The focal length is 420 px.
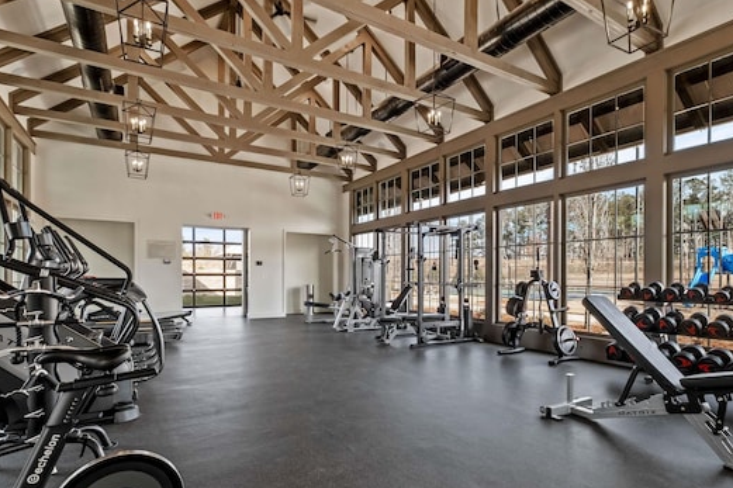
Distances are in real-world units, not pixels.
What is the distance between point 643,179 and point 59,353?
237 inches

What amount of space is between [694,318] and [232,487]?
178 inches

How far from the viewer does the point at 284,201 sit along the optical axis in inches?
461

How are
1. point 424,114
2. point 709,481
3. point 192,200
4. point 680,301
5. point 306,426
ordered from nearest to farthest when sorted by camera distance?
point 709,481, point 306,426, point 680,301, point 424,114, point 192,200

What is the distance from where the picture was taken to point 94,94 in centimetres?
673

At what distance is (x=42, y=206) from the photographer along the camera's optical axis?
30.0ft

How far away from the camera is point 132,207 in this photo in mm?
9948

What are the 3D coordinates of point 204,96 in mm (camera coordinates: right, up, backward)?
(-3969, 3636, -10728)

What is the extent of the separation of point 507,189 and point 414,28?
345 centimetres

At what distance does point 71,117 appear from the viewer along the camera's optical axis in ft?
26.0

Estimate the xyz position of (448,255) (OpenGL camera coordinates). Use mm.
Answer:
(1598, -226, -7973)

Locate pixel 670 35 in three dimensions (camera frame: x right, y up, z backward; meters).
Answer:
(3.66, 2.50, -4.91)

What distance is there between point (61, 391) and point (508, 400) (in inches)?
135

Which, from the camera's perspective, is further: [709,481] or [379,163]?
[379,163]

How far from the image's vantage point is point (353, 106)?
10135 millimetres

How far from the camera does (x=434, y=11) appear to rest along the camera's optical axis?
6.82 meters

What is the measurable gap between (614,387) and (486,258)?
3596 mm

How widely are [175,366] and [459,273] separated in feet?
15.1

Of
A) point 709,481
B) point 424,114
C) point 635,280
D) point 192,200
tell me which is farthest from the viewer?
point 192,200

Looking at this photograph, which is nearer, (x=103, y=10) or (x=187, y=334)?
(x=103, y=10)

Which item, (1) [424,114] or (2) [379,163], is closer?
(1) [424,114]

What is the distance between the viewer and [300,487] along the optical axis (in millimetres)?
2294

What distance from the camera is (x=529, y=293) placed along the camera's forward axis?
657 centimetres
